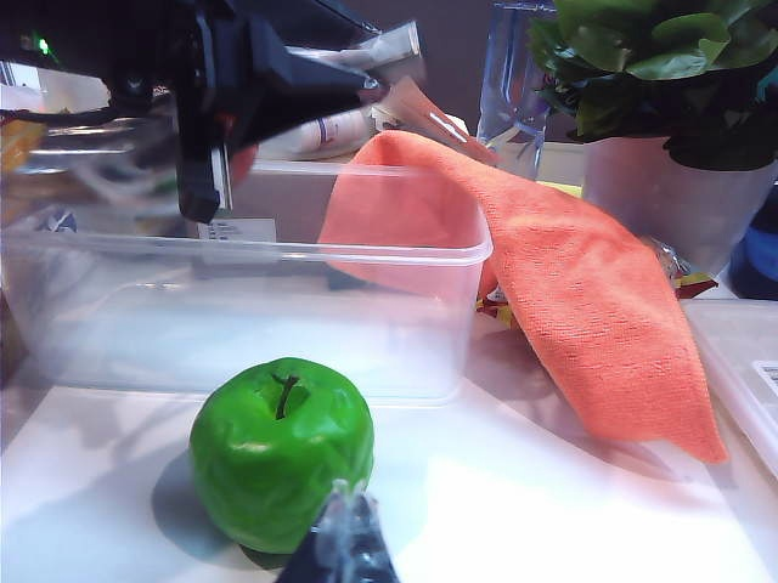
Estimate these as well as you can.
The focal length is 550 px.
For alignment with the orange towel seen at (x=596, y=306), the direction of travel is right.
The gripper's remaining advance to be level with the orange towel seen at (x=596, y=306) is 7.7 inches.
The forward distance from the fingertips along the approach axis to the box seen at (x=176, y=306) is 7.6 inches.
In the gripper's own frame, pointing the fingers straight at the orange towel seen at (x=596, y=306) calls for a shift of 4.5 inches right and 3.4 inches down.
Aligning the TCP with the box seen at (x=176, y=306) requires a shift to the left.
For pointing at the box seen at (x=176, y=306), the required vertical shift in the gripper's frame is down.
